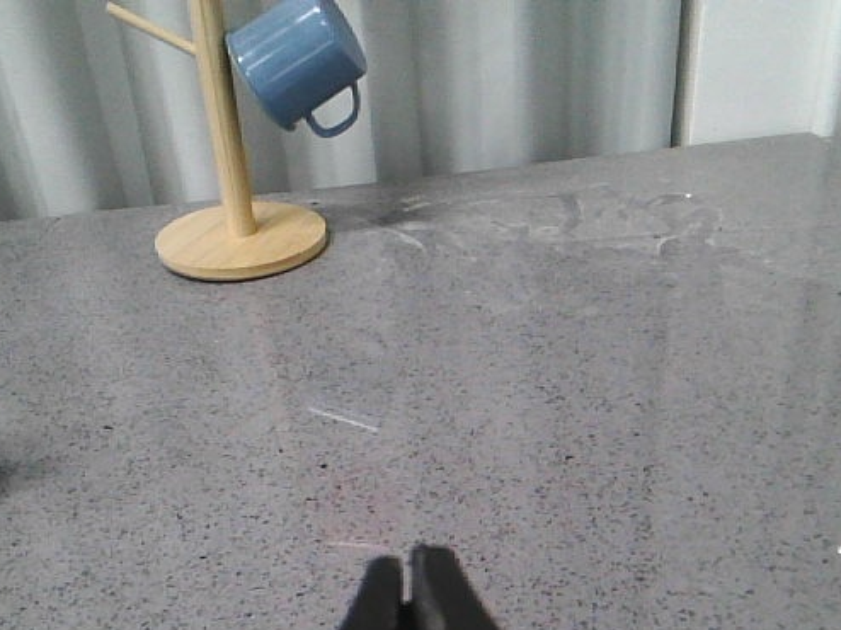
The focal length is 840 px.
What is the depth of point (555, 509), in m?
0.354
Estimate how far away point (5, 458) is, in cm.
42.1
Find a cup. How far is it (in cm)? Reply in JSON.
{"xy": [297, 55], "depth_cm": 52.5}
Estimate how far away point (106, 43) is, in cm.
68.0
